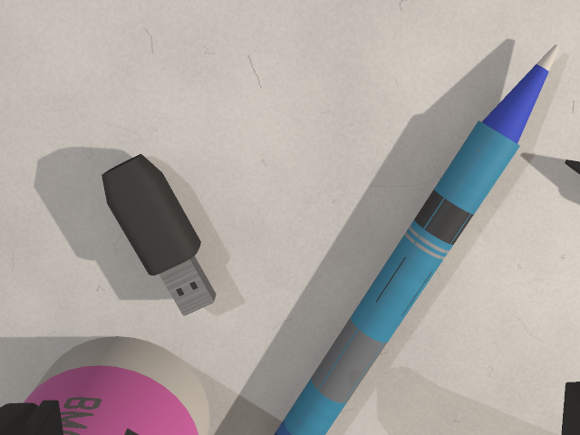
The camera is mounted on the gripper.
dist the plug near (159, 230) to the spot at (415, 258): 5.7 cm
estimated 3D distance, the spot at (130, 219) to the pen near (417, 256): 6.3 cm
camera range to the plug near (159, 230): 15.1 cm
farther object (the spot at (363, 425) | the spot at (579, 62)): the spot at (363, 425)
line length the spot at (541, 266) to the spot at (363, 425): 6.0 cm
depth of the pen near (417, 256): 15.2 cm
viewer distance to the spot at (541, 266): 16.3 cm
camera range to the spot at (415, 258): 15.2 cm
